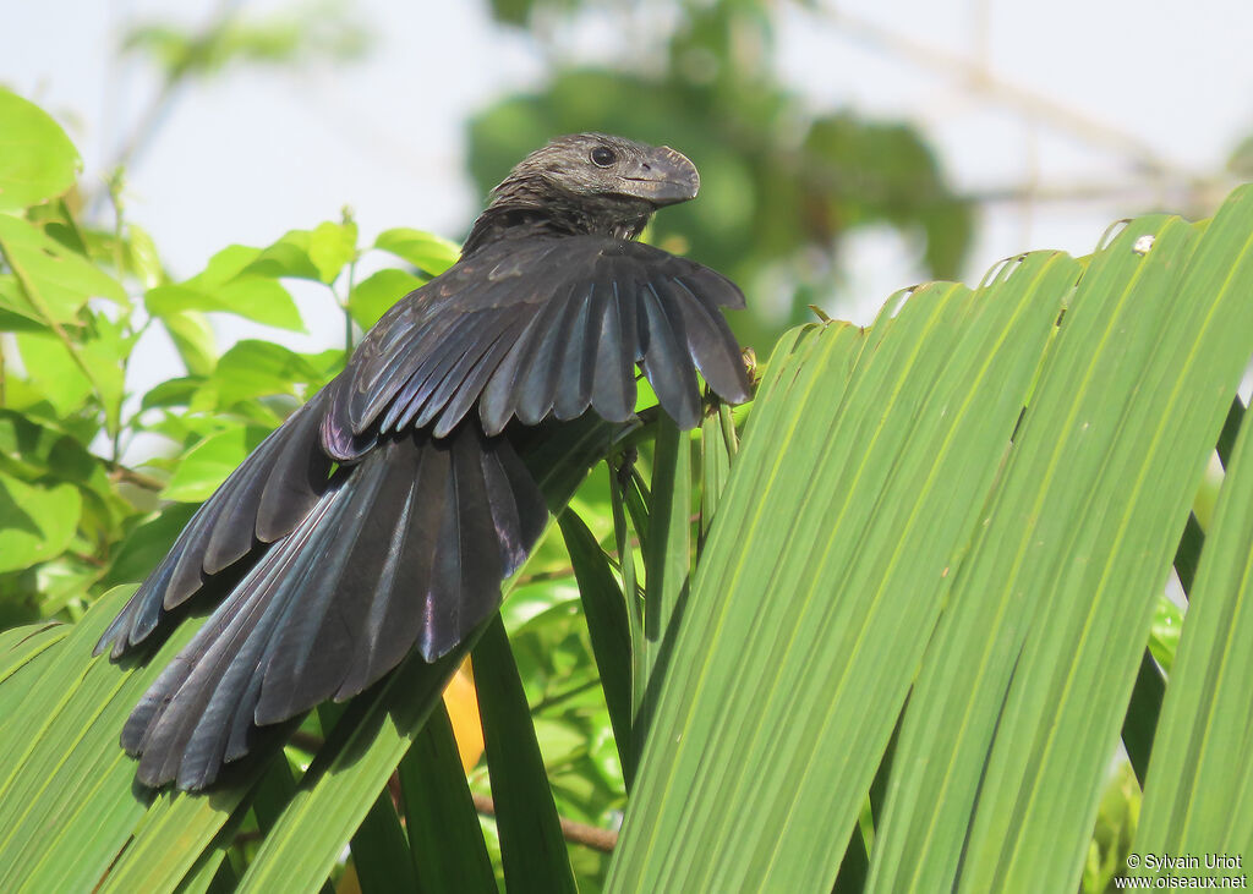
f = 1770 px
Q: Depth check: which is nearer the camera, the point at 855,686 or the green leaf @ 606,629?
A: the point at 855,686
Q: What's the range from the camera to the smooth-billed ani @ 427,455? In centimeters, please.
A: 65.6 cm
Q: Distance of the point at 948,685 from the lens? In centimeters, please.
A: 50.8 cm
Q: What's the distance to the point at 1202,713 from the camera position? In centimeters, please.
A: 48.6 cm
